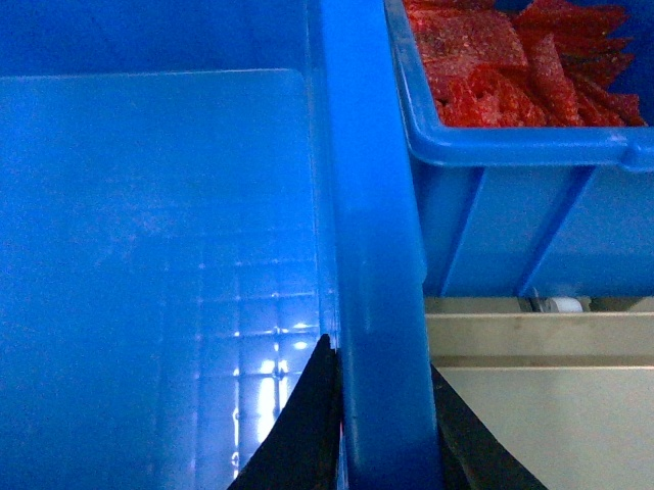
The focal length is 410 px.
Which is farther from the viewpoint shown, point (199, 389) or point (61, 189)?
point (61, 189)

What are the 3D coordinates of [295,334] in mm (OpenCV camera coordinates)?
(-22, 45, 230)

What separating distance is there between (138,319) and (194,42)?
181mm

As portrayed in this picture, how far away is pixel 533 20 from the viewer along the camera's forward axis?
1.681ft

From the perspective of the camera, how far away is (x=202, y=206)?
25.9 centimetres

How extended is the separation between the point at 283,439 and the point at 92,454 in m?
0.19

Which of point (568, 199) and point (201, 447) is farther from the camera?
point (568, 199)

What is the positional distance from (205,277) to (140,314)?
0.136 ft

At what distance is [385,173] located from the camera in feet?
0.27

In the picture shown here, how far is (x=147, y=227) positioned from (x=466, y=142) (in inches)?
7.61

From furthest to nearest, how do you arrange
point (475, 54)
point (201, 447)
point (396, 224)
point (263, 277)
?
point (475, 54) > point (263, 277) > point (201, 447) > point (396, 224)

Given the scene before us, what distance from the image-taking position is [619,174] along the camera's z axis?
243 mm

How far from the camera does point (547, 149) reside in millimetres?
218

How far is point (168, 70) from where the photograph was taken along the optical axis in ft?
0.94

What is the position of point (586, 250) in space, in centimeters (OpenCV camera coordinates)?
(19.1, -0.3, 31.2)

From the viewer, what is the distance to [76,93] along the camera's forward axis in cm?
28.3

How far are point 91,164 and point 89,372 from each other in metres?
0.13

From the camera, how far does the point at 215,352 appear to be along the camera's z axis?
22.6 centimetres

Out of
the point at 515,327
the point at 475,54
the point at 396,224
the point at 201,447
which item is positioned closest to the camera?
the point at 396,224

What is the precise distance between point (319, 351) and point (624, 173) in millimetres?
246

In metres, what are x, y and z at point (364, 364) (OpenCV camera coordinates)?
(0.005, 0.020, 0.074)

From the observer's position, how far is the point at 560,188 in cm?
25.6

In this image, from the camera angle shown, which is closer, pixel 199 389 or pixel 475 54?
pixel 199 389
